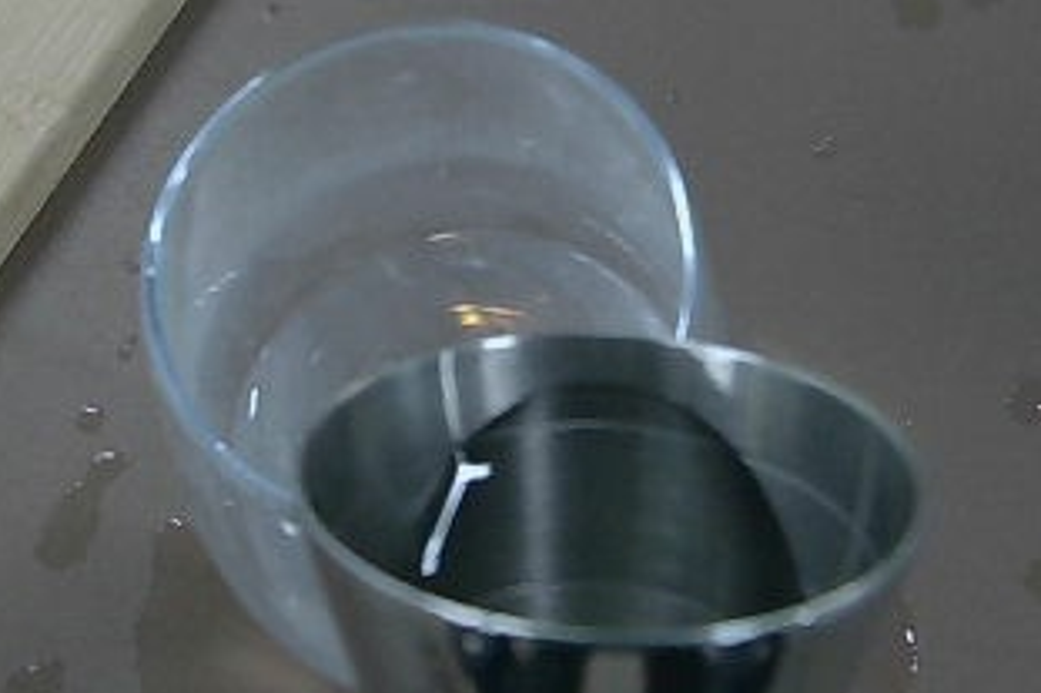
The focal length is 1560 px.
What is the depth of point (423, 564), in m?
0.17
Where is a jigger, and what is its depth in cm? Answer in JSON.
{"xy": [614, 557], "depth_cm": 16.8}
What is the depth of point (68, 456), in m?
0.37
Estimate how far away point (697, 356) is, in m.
0.17
